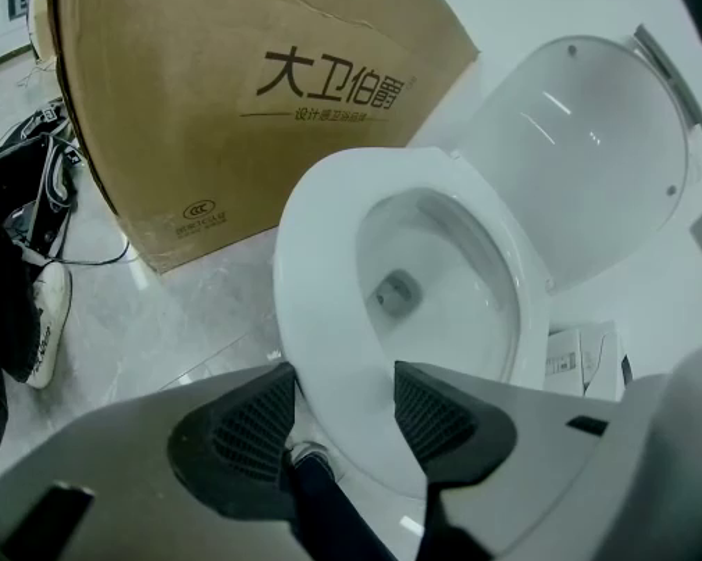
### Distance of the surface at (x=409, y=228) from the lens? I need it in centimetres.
39 cm

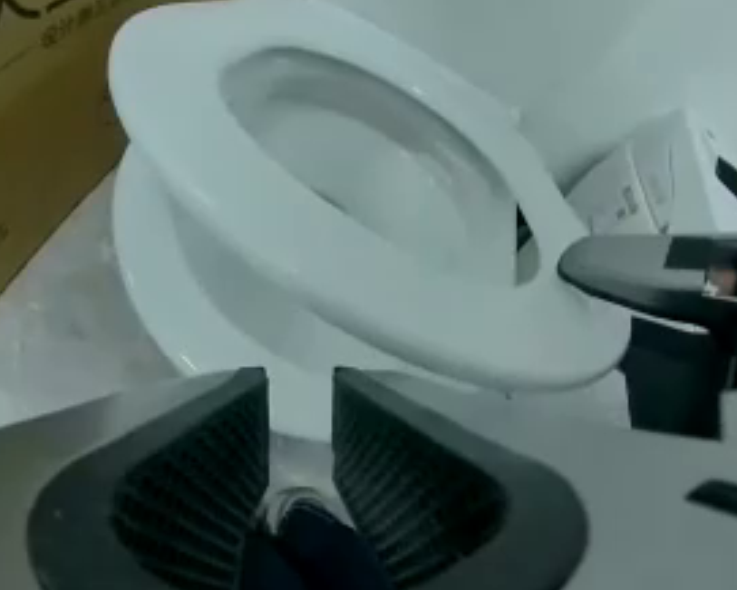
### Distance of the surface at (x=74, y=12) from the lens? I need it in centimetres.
29 cm

